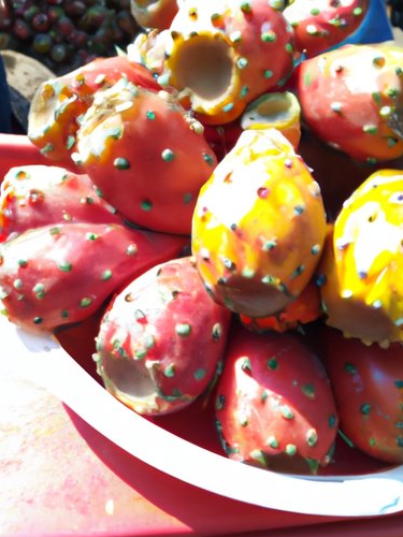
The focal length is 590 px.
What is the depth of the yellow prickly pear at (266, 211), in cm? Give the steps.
Edge pixels: (258, 129), (258, 317)
Actual size ≈ 7.0 cm
Size in the image = 317 − 129 = 188 px
Depth = focal length × actual size ÷ size in the image = 590 × 7.0 ÷ 188 = 22.0 cm
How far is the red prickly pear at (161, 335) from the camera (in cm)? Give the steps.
Edge pixels: (108, 391), (226, 308)
Actual size ≈ 5.8 cm
Size in the image = √((226 − 108)² + (391 − 308)²) = 144 px
Depth = focal length × actual size ÷ size in the image = 590 × 5.8 ÷ 144 = 23.8 cm
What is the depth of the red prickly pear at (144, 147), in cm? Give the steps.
Edge pixels: (81, 120), (212, 172)
Actual size ≈ 5.8 cm
Size in the image = √((212 − 81)² + (172 − 120)²) = 141 px
Depth = focal length × actual size ÷ size in the image = 590 × 5.8 ÷ 141 = 24.3 cm
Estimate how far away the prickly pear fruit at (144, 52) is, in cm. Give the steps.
Edge pixels: (154, 29), (154, 75)
Actual size ≈ 2.3 cm
Size in the image = 75 − 29 = 46 px
Depth = focal length × actual size ÷ size in the image = 590 × 2.3 ÷ 46 = 29.5 cm
